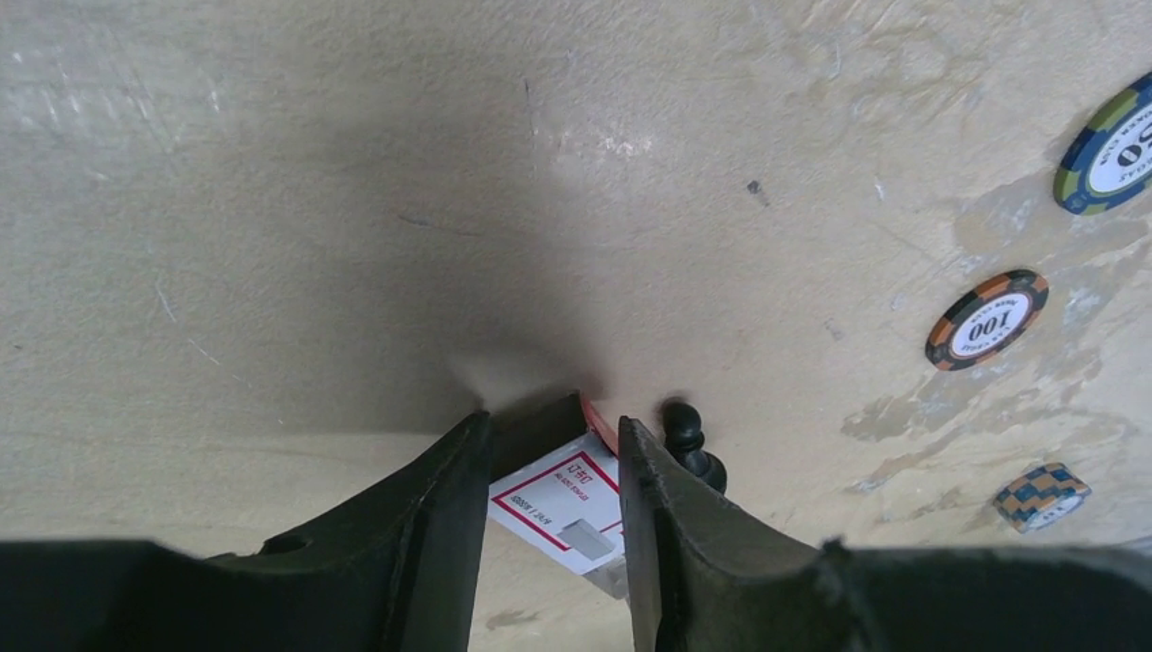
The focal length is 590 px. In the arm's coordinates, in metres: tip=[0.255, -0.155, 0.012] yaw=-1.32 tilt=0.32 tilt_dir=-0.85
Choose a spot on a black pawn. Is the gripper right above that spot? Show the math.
Black pawn: at (678, 414)
Spot straight below the gripper: (553, 426)
Error right in the image ≈ 0.037 m
Error up in the image ≈ -0.009 m (measured parallel to the ground, though from here the point appears above the landing spot)
Image right, in the arm's axes = (cos(yaw), sin(yaw)) = (cos(-1.32), sin(-1.32)) = (0.248, -0.969)
Image up, in the arm's axes = (-sin(yaw), cos(yaw)) = (0.969, 0.248)
Move = error right × image right + error up × image up = 0.037 × (0.248, -0.969) + (-0.009) × (0.969, 0.248) = (0.000, -0.038) m
Goal = tip + move = (0.255, -0.155) + (0.000, -0.038) = (0.255, -0.193) m
Length of the move = √(0.000² + (-0.038)²) = 0.038 m
Lined up (within 0.02 m)? 0.038 ≥ 0.02, so no
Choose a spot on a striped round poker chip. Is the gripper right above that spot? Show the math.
Striped round poker chip: at (993, 313)
Spot straight below the gripper: (553, 426)
Error right in the image ≈ 0.142 m
Error up in the image ≈ 0.005 m
Image right, in the arm's axes = (cos(yaw), sin(yaw)) = (cos(-1.32), sin(-1.32)) = (0.248, -0.969)
Image up, in the arm's axes = (-sin(yaw), cos(yaw)) = (0.969, 0.248)
Move = error right × image right + error up × image up = 0.142 × (0.248, -0.969) + 0.005 × (0.969, 0.248) = (0.040, -0.136) m
Goal = tip + move = (0.255, -0.155) + (0.040, -0.136) = (0.295, -0.291) m
Length of the move = √(0.040² + (-0.136)²) = 0.142 m
Lined up (within 0.02 m)? 0.142 ≥ 0.02, so no
